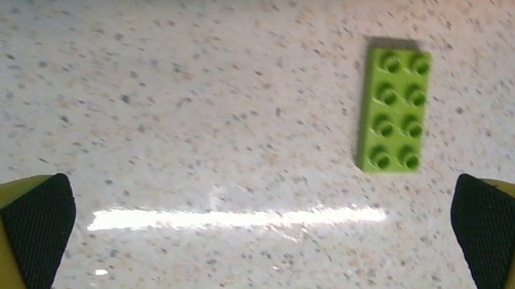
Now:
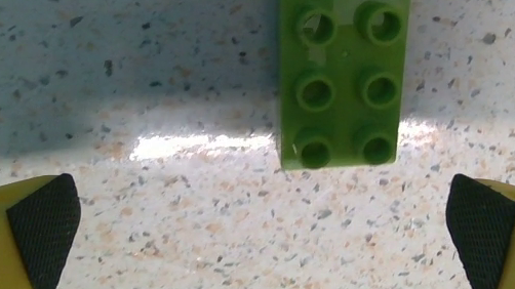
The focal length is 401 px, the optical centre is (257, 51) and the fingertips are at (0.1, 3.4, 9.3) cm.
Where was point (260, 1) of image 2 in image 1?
[355, 83]
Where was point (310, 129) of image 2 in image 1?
[383, 149]
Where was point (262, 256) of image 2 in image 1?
[339, 232]
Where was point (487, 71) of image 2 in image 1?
[458, 127]
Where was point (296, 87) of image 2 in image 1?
[377, 126]
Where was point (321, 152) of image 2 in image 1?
[387, 161]
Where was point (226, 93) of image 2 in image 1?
[333, 130]
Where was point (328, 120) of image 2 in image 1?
[391, 145]
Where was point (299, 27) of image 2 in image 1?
[381, 95]
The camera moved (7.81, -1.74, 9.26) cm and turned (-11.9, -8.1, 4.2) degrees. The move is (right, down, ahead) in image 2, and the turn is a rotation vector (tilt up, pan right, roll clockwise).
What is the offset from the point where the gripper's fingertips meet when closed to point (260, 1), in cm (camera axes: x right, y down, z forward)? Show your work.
In image 1: (355, 83)
Lens distortion: small
Without the rotation = (355, 83) rotated by (11.9, 8.1, -4.2) degrees = (418, -11)
Parallax in x = 418 - 260 = 158 px
Pixels from centre = 418 - 257 = 161 px
Depth = (focal length * move right - pixels from centre * move ahead) / parallax = (401 * 7.81 - 161 * 9.26) / 158 = (3131.81 - 1490.86) / 158 = 1640.95 / 158 = 10.4 cm
Right of the camera = (x - centre x) * depth / focal length = (260 - 257) * 10.4 / 401 = 0.1 cm
Down from the camera = (y - centre y) * depth / focal length = (1 - 51) * 10.4 / 401 = -1.3 cm
Offset = (right, down, depth) - fingertips = (0.1, -1.3, 10.4) - (0.1, 3.4, 9.3) = (0.0, -4.7, 1.1) cm
Between the fingers? no
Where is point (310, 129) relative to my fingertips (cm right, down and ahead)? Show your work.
In image 1: (383, 149)
Lens distortion: small
Without the rotation = (383, 149) rotated by (11.9, 8.1, -4.2) degrees = (448, 55)
Parallax in x = 448 - 310 = 138 px
Pixels from centre = 448 - 257 = 191 px
Depth = (focal length * move right - pixels from centre * move ahead) / parallax = (401 * 7.81 - 191 * 9.26) / 138 = (3131.81 - 1768.66) / 138 = 1363.15 / 138 = 9.9 cm
Right of the camera = (x - centre x) * depth / focal length = (310 - 257) * 9.9 / 401 = 1.3 cm
Down from the camera = (y - centre y) * depth / focal length = (129 - 51) * 9.9 / 401 = 1.9 cm
Offset = (right, down, depth) - fingertips = (1.3, 1.9, 9.9) - (0.1, 3.4, 9.3) = (1.2, -1.5, 0.6) cm
Between the fingers? maybe
